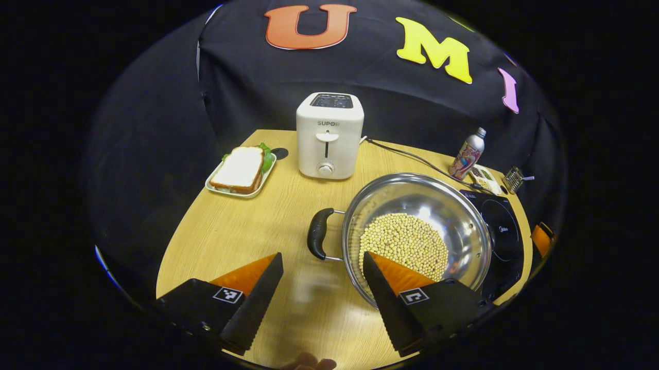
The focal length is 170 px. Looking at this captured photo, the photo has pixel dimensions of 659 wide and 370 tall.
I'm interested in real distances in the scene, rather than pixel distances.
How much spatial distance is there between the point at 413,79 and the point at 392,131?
26.3 centimetres

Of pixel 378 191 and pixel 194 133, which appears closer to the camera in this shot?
pixel 378 191

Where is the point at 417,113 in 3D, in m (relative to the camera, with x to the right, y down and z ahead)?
(0.342, -0.325, 0.503)

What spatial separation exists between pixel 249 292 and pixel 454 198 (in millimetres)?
328

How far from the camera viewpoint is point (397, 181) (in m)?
0.249

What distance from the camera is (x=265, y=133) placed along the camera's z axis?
48.9 cm

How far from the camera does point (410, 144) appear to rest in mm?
609

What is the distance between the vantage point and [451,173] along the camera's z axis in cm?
39.8

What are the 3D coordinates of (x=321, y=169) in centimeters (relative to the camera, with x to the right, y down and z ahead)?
(-1.4, -4.1, 30.5)

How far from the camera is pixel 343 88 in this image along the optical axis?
19.16 inches

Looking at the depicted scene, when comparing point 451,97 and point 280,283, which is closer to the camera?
point 280,283

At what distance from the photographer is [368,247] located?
9.09 inches

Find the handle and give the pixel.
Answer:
(316, 240)

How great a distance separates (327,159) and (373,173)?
131 mm

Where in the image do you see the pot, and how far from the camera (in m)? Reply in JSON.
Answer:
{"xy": [417, 233], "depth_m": 0.250}

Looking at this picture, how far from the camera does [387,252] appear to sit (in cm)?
22.3

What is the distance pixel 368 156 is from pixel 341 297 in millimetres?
376

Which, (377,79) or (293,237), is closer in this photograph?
(293,237)

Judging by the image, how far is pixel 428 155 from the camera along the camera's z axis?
0.472 metres
